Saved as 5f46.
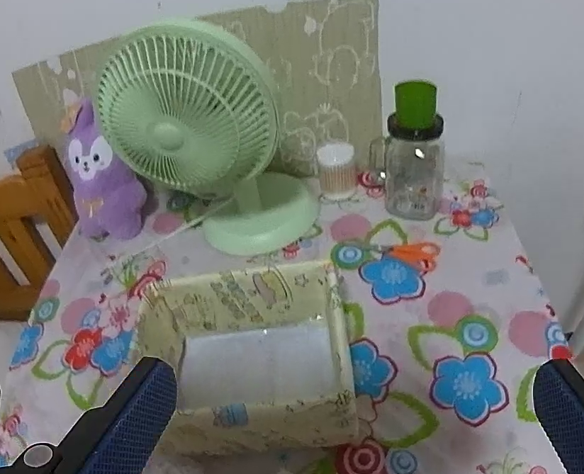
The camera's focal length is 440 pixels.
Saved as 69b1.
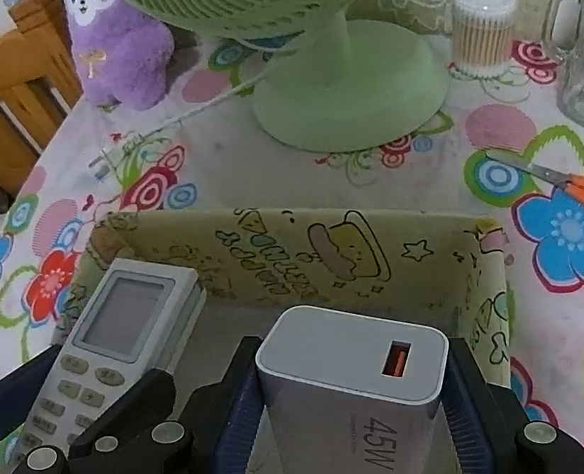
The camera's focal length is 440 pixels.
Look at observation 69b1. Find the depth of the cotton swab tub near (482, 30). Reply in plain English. The cotton swab tub near (482, 30) is at a depth of 305 millimeters.
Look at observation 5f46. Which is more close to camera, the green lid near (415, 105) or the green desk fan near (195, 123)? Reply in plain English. From the camera's viewpoint, the closer of the green lid near (415, 105) and the green desk fan near (195, 123) is the green desk fan.
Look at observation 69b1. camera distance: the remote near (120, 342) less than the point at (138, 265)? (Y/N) Y
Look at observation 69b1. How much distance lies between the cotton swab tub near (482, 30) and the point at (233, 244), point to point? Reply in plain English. Measured point to point, the cotton swab tub near (482, 30) and the point at (233, 244) are 269 millimeters apart.
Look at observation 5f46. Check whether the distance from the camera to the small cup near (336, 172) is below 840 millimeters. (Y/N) Y
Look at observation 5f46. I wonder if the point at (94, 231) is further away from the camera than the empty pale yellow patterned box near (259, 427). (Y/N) Y
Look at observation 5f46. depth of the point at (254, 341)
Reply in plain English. The camera depth at the point at (254, 341) is 473 millimeters.
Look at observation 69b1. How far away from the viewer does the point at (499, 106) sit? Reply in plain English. The depth of the point at (499, 106) is 321 millimeters.
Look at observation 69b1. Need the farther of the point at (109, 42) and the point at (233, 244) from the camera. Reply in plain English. Between the point at (109, 42) and the point at (233, 244), the object deeper in the scene is the point at (109, 42).
